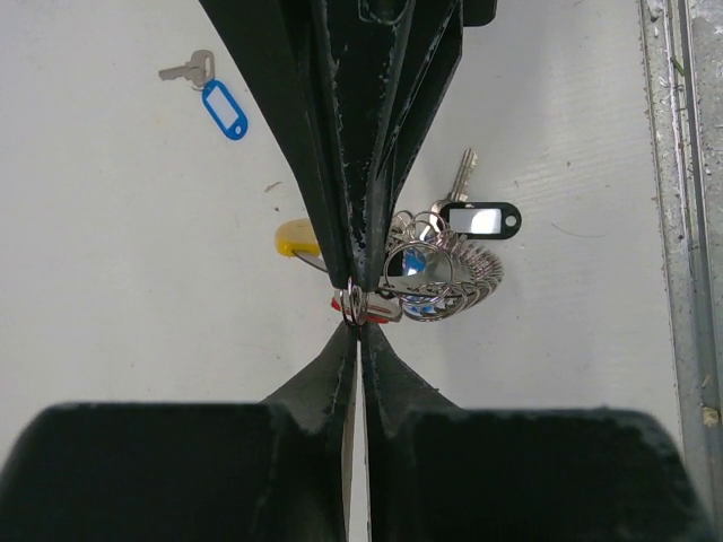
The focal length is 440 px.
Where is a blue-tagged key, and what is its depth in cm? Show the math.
Pixel: (219, 102)
Edges: (212, 118), (237, 101)
Size in pixels = sqrt((237 - 212)^2 + (118 - 101)^2) = 30 px
Physical size: about 2.3 cm
Distance from the camera = focal length * physical size / size in pixels = 440 * 2.3 / 30 = 33.7 cm
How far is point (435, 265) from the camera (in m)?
0.25
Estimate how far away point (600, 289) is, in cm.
24.8
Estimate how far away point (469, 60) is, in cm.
25.6
